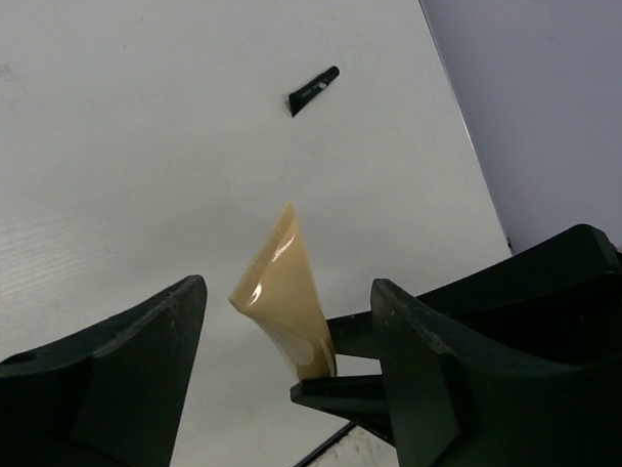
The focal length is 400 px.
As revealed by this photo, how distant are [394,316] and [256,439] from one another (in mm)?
334

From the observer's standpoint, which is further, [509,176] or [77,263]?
[509,176]

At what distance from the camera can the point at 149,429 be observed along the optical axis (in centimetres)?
9.7

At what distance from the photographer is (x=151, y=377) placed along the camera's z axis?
0.10 m

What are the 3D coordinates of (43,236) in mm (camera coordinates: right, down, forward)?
(-218, 2, 318)

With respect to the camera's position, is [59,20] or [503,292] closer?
[503,292]

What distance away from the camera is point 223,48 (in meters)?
0.45

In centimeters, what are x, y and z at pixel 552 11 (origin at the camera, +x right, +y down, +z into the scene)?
(35.4, -32.4, 59.0)

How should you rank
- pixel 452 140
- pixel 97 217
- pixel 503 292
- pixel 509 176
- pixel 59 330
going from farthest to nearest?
pixel 509 176, pixel 452 140, pixel 97 217, pixel 59 330, pixel 503 292

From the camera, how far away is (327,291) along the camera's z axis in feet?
1.52

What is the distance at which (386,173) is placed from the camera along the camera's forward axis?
553 millimetres

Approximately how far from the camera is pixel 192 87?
416mm

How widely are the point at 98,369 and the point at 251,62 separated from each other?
0.45 meters

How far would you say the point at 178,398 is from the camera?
120mm

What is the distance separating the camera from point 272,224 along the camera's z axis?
1.442ft

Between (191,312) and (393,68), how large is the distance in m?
0.57

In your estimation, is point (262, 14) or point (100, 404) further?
point (262, 14)

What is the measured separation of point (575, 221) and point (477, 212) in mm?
160

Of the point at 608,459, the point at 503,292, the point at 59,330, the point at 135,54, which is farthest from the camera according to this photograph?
the point at 135,54

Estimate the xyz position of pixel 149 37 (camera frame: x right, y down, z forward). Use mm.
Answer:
(-162, -197, 399)

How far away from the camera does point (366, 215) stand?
1.699 ft

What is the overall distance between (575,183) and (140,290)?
65.0 cm

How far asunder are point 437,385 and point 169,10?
0.46m
